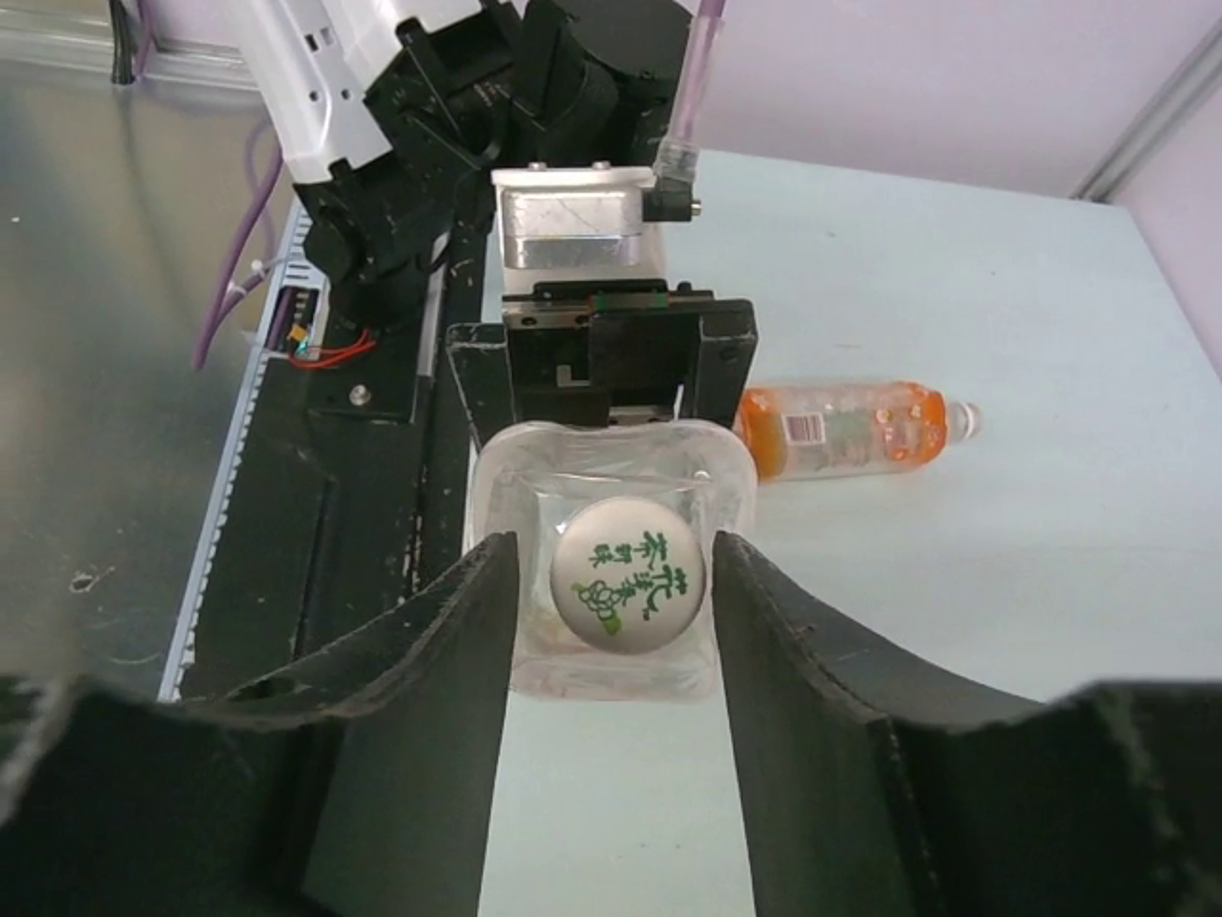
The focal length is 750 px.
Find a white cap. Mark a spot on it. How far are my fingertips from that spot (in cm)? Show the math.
Where the fingertips would meet: at (613, 547), depth ≈ 14.9 cm
White cap: at (631, 558), depth ≈ 14.2 cm
Forward = object depth - fingertip depth = 14.2 - 14.9 = -0.7 cm
Right of the fingertips ≈ 0.3 cm
Down from the fingertips ≈ 0.1 cm
Straight-line distance = √(forward² + right² + down²) = √((-0.7)² + 0.3² + 0.1²) = 0.8 cm
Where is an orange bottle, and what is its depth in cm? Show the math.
Pixel: (837, 428)
Edge pixels: (855, 385), (860, 475)
Apparent size = √((860 - 855)² + (475 - 385)²) = 90 px
Physical size ≈ 6.7 cm
Depth = focal length · physical size / apparent size = 750 · 6.7 / 90 = 55.8 cm
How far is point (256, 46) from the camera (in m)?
0.405
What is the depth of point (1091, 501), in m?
0.610
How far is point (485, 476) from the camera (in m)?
0.194
